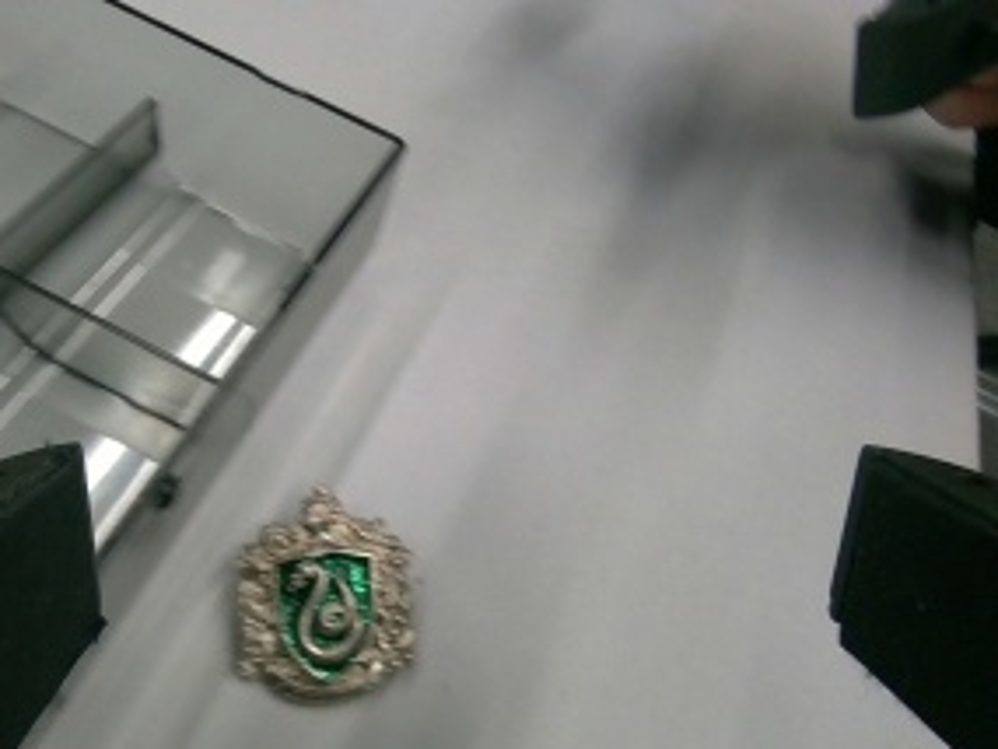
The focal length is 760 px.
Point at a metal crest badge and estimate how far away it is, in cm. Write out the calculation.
Pixel: (327, 586)
Opposite edges: (327, 491), (327, 698)
Apparent size = 698 - 491 = 207 px
True size ≈ 3.9 cm
Distance = focal length * true size / apparent size = 760 * 3.9 / 207 = 14.3 cm
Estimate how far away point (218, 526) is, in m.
0.158
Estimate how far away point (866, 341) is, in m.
0.230
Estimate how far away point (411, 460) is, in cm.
17.6
